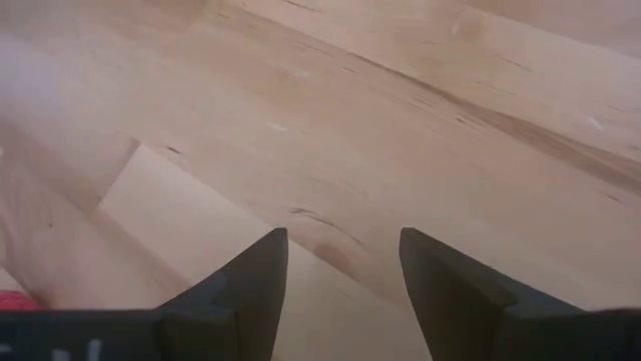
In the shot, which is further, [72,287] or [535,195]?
[72,287]

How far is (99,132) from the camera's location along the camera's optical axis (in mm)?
179

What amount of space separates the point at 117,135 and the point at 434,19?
0.576 feet

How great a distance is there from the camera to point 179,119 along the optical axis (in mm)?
171

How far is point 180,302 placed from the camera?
58 millimetres

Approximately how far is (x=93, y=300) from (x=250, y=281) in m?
0.132

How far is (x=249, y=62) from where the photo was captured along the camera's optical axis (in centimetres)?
17.1

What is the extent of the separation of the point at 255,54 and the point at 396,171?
97 millimetres

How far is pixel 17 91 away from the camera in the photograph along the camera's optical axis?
0.200 meters

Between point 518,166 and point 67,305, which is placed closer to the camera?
point 518,166

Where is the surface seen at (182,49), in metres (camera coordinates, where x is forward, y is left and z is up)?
(0.183, 0.076, 0.075)

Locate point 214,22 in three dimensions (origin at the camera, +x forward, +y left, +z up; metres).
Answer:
(0.183, 0.058, 0.091)

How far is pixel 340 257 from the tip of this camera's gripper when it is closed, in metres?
0.031

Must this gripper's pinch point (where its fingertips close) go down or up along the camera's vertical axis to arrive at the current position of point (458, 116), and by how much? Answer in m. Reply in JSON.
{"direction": "up", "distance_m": 0.047}

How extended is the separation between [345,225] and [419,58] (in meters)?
0.086

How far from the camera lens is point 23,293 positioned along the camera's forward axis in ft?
0.521

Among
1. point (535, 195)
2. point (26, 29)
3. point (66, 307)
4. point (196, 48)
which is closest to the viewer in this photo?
point (535, 195)

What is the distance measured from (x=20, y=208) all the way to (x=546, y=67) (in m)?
0.273

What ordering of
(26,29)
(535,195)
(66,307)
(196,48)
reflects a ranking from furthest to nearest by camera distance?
(26,29)
(196,48)
(66,307)
(535,195)

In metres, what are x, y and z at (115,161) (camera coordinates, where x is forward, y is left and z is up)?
(0.172, 0.108, 0.011)

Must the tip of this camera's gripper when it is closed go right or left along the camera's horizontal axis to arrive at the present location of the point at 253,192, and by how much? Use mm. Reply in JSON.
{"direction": "left", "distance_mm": 40}

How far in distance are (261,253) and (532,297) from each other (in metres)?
0.059

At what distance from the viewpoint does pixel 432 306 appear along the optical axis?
0.083m

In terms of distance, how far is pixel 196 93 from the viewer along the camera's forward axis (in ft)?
0.568

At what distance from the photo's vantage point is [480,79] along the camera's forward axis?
0.474 ft

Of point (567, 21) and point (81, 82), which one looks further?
point (81, 82)

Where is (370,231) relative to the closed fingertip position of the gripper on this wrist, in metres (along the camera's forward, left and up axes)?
(0.028, -0.012, -0.002)
